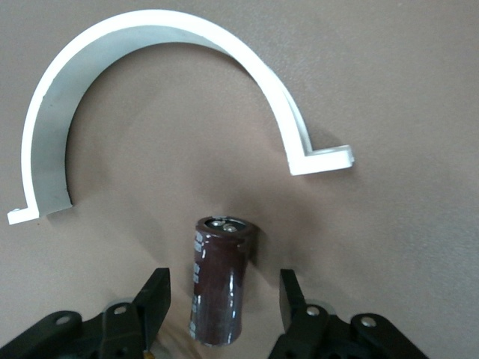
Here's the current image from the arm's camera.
Input: The dark-brown electrolytic capacitor length? (Unit: cm)
Output: 6.6
Input: how wide would u say the dark-brown electrolytic capacitor is
(Unit: cm)
Output: 2.6
Input: Range to the dark-brown electrolytic capacitor? (Unit: cm)
Output: 13.9
